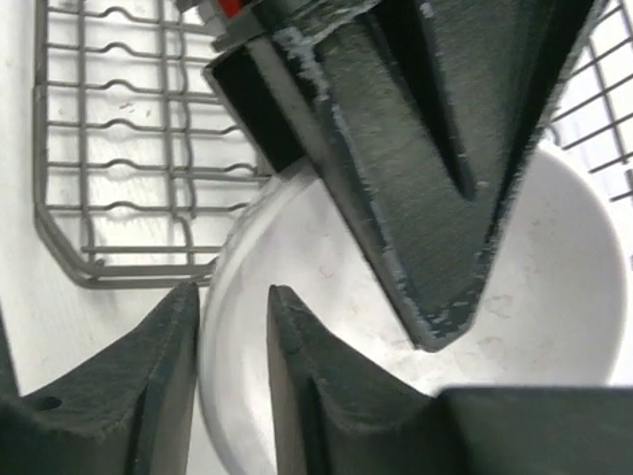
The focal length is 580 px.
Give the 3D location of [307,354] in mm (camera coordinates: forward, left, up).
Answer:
(96, 2, -19)

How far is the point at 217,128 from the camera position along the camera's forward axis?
41.3cm

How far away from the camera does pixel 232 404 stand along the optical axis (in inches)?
5.43

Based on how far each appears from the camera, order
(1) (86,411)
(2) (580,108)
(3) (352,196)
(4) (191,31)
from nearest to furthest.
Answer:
(1) (86,411) < (3) (352,196) < (4) (191,31) < (2) (580,108)

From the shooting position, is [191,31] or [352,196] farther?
[191,31]

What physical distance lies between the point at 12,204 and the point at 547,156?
1.031ft

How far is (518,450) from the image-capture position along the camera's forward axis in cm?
3.3

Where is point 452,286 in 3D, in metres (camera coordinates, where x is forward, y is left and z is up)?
(0.130, -0.029, -0.011)

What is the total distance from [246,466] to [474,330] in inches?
3.39

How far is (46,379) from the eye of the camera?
32.6cm

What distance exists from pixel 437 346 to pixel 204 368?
5.3 cm

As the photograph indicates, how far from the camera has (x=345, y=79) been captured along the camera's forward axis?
0.333 ft

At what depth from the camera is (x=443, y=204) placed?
4.78 inches

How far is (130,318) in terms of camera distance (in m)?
0.355

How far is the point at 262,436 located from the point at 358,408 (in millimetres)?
81

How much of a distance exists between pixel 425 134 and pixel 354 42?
0.025m

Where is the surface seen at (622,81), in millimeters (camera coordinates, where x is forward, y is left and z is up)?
(549, -270, 139)

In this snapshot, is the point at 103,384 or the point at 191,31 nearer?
the point at 103,384

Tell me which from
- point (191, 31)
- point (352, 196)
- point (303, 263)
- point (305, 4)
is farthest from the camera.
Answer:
point (191, 31)

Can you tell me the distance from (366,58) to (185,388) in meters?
0.069

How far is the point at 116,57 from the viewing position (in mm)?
396

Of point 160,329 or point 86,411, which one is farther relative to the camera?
point 160,329

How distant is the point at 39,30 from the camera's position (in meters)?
0.362
